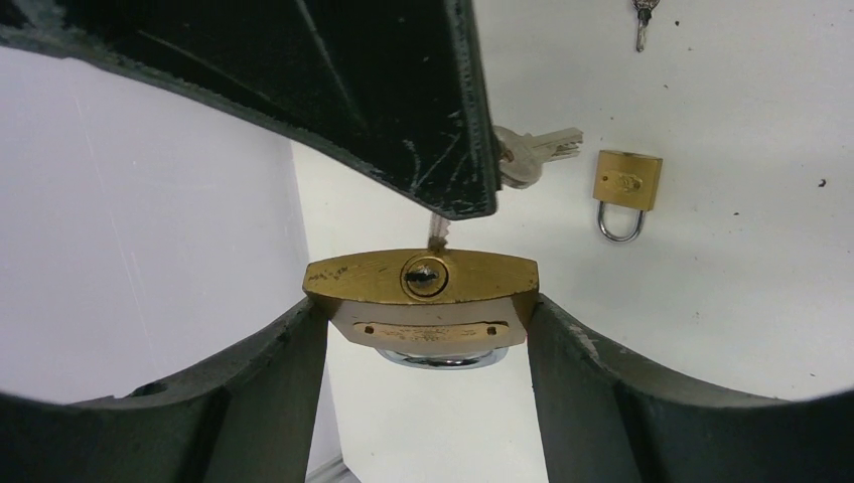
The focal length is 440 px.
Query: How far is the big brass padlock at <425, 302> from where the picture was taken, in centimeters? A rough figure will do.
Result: 12 cm, roughly.
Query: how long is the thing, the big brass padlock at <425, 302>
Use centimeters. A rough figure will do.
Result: I'd guess 6 cm.
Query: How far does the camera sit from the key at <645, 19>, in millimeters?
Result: It's about 240 mm away.
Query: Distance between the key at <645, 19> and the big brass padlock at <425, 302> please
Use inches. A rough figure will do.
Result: It comes to 9 in.
